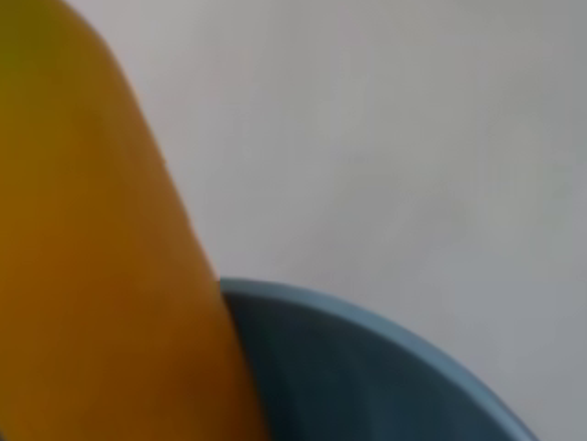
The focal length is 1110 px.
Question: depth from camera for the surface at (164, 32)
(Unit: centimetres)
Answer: 35.9 cm

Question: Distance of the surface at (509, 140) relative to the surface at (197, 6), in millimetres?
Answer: 120 mm

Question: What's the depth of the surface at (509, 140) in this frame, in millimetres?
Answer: 295 mm

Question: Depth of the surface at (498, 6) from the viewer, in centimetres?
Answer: 31.6 cm

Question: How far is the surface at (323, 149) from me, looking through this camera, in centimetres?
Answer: 31.6 cm

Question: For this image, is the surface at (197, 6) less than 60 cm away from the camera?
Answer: yes

